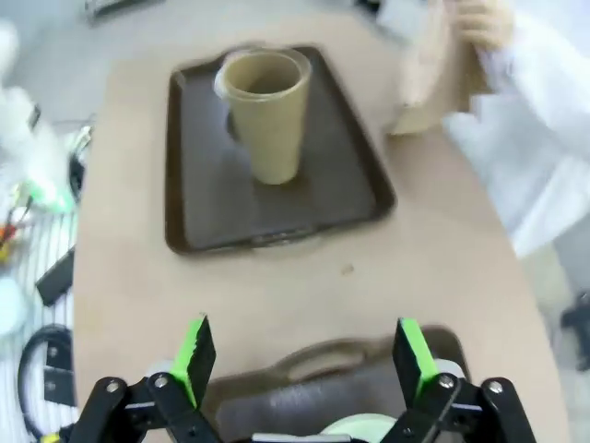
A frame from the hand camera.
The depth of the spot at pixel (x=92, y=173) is 18.1 inches.
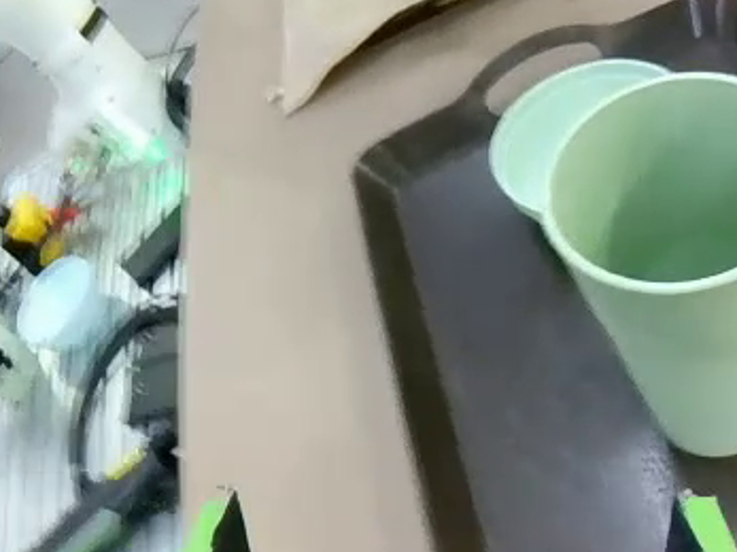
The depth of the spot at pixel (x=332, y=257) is 20.2 inches.
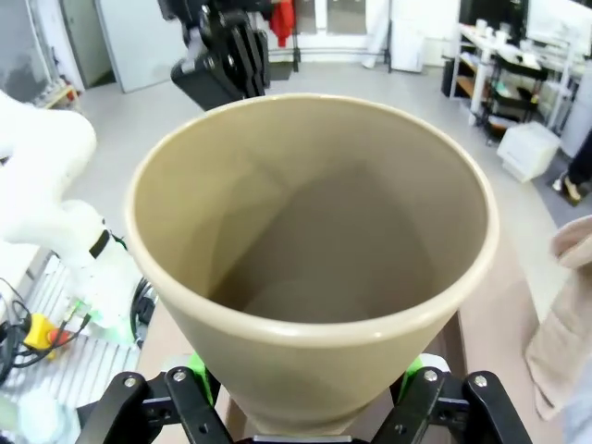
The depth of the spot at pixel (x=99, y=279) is 21.4 inches.
